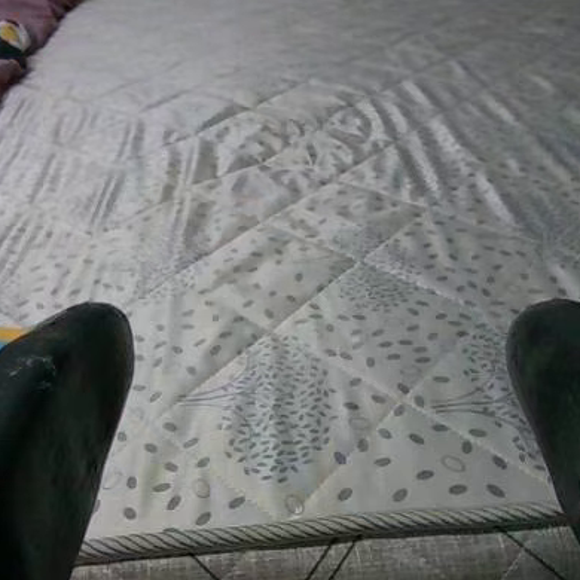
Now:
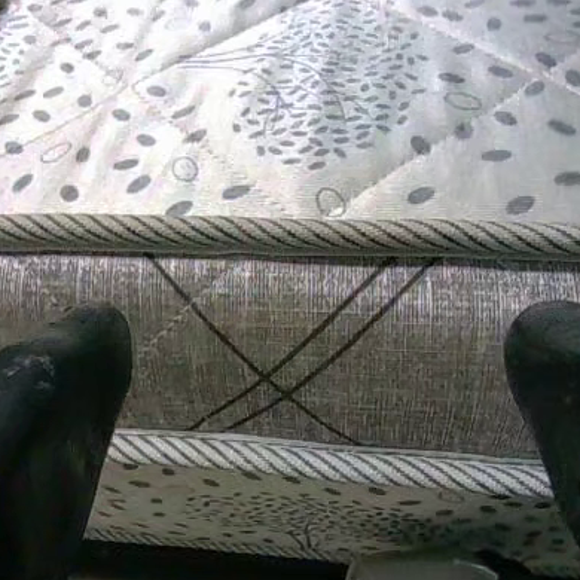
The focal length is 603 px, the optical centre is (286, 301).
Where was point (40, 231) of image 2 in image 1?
[122, 548]
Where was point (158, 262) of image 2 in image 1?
[197, 558]
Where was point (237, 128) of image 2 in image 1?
[228, 455]
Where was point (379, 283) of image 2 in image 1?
[330, 555]
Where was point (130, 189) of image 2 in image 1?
[169, 507]
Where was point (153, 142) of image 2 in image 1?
[176, 468]
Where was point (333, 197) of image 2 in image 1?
[295, 500]
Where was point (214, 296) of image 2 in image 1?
[235, 576]
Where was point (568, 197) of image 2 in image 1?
[425, 488]
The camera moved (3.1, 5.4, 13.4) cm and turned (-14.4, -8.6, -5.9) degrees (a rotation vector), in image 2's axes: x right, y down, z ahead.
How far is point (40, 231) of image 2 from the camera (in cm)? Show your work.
In image 1: (122, 548)
Lens distortion: small
Without the rotation = (122, 548) rotated by (14.4, 8.6, 5.9) degrees = (209, 368)
Disparity in x = 209 - 40 = 169 px
Pixels from centre = 209 - 286 = -77 px
Depth = (focal length * move right - pixels from centre * move ahead) / disparity = (603 * 3.1 - (-77) * 13.4) / 169 = (1869.3 - (-1031.8)) / 169 = 2901.1 / 169 = 17.2 cm
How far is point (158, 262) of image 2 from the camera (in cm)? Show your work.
In image 1: (197, 558)
Lens distortion: small
Without the rotation = (197, 558) rotated by (14.4, 8.6, 5.9) degrees = (275, 386)
Disparity in y = 386 - 262 = 124 px
Pixels from centre = 386 - 301 = 85 px
Depth = (focal length * move down - pixels from centre * move ahead) / disparity = (603 * 5.4 - 85 * 13.4) / 124 = (3256.2 - 1139) / 124 = 2117.2 / 124 = 17.1 cm
